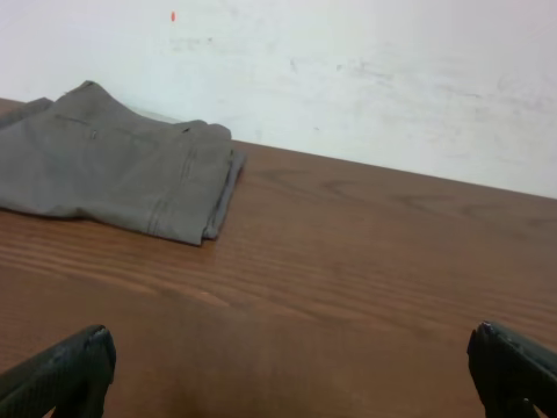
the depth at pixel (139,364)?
266 mm.
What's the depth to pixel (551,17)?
477 mm.
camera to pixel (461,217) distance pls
513 mm.
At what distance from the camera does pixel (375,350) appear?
303 mm.
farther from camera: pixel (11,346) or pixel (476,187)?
Pixel (476,187).
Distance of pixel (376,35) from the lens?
511 mm.
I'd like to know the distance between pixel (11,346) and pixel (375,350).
267 mm.
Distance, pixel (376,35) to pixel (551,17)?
228 mm.
